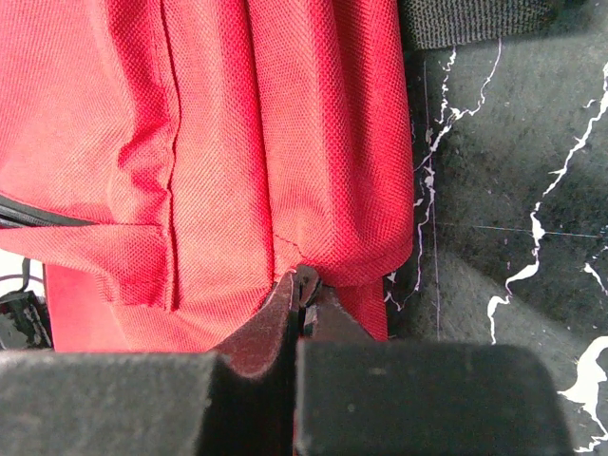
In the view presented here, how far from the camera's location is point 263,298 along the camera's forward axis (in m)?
0.155

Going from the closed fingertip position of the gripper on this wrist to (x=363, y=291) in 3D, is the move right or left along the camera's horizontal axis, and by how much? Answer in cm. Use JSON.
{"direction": "right", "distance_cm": 2.0}

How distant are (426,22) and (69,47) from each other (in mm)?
132

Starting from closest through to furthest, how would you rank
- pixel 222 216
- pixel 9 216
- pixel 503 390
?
pixel 503 390 < pixel 222 216 < pixel 9 216

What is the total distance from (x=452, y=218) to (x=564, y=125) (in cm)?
5.1

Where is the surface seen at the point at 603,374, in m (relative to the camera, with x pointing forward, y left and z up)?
(0.134, -0.103, -0.051)

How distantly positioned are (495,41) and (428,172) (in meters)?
0.051

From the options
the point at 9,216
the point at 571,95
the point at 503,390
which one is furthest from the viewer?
the point at 9,216

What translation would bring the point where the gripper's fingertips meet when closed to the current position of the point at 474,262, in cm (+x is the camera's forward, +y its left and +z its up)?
(0.8, -6.5, 0.6)

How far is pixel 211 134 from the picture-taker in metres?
0.143

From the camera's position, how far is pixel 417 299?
183 mm

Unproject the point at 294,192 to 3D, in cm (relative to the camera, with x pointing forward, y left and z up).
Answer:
(13.5, 0.3, 1.2)

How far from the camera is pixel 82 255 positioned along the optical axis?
0.165 m

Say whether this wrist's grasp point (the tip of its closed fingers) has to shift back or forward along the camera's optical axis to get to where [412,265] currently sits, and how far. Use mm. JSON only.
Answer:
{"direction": "forward", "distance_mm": 30}

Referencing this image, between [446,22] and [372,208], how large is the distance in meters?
0.063

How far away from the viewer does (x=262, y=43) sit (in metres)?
0.131

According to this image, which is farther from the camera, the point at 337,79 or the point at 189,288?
the point at 189,288

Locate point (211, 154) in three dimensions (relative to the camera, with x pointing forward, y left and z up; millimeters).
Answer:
(145, 32, 25)

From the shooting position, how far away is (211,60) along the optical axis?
0.447 ft

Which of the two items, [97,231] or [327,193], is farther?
[97,231]

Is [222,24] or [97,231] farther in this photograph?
[97,231]

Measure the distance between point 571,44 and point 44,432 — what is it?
146mm

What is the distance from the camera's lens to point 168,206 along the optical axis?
16.0cm

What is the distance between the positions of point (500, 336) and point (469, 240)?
0.041 metres

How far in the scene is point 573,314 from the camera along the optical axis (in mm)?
136

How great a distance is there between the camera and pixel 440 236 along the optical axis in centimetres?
16.5

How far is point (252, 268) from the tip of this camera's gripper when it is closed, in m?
0.021
